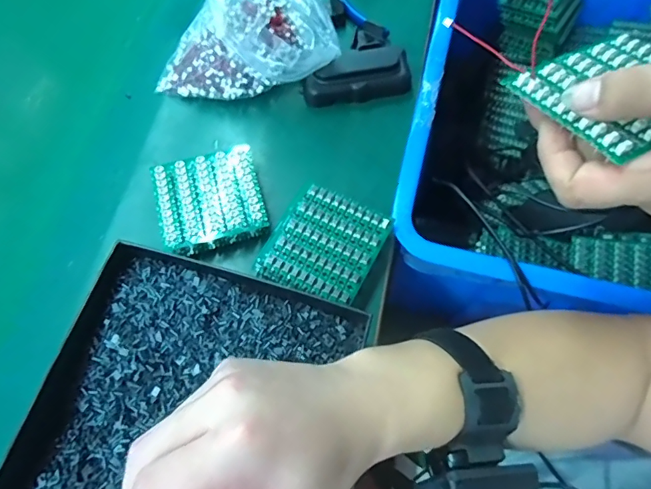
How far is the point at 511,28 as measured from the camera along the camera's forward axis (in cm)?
71.6

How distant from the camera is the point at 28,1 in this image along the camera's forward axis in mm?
888

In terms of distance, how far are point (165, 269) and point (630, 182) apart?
0.280 metres

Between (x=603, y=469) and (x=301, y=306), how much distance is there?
0.318 metres

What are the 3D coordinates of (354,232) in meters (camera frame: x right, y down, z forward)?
(0.024, -0.010, 0.394)

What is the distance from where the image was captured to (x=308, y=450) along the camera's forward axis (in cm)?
20.5

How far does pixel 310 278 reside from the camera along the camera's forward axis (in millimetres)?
378

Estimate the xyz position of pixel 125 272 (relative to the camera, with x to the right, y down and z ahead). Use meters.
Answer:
(-0.141, 0.019, 0.330)

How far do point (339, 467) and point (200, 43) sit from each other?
410 mm

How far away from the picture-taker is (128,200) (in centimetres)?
43.3

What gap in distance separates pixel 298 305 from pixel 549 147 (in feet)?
0.597

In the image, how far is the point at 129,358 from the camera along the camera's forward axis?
0.313 m

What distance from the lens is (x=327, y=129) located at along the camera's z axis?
50.3 cm

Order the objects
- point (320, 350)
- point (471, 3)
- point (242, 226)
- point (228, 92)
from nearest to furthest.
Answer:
point (320, 350)
point (242, 226)
point (228, 92)
point (471, 3)

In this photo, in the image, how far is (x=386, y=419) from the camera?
0.777 ft

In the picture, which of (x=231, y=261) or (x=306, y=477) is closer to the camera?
(x=306, y=477)

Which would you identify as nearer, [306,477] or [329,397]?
[306,477]

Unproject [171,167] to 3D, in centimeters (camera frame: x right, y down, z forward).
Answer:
(-13.5, -6.8, 41.4)

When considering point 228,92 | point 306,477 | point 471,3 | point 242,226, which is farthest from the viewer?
point 471,3

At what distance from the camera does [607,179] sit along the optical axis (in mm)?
227

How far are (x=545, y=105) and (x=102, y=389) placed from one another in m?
0.318

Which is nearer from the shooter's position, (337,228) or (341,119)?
(337,228)

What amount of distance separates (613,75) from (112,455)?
355 millimetres
